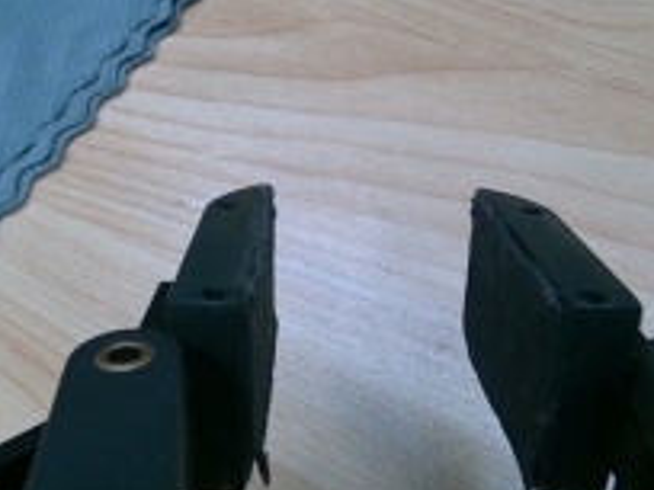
(1) Does the surface at (62, 321) sit beyond the 10 in mark from the camera? Yes or no?
Solution: no
(2) Judge whether the surface at (24, 222) lies more than 3 in away from the camera. Yes or no?
Solution: yes
(3) Tell me: the surface at (17, 235) or the surface at (572, 453), which is nearer the camera? Reply in plain English.
Solution: The surface at (572, 453) is closer to the camera.
(4) Tell me if the surface at (447, 309) is beyond 3 in from the camera. Yes or no?
Solution: yes
(5) What depth does the camera see the surface at (120, 293) at? Reply in plain English.
Solution: 5.9 in or so.
